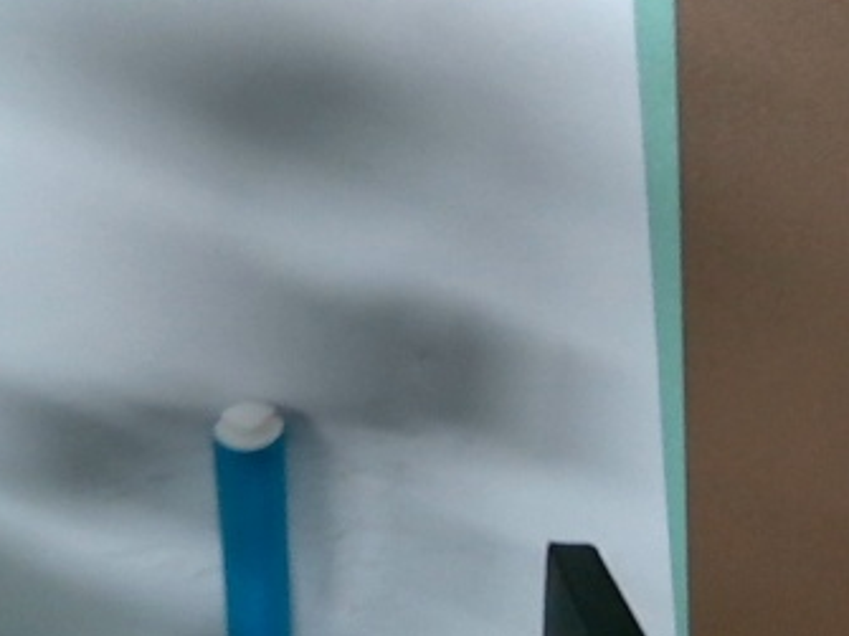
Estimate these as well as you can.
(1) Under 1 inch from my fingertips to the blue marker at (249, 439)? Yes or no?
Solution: No.
